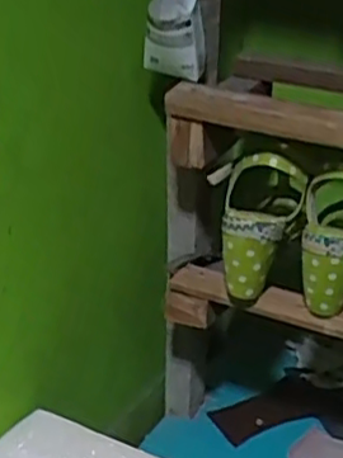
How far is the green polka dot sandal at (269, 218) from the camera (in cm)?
77.3
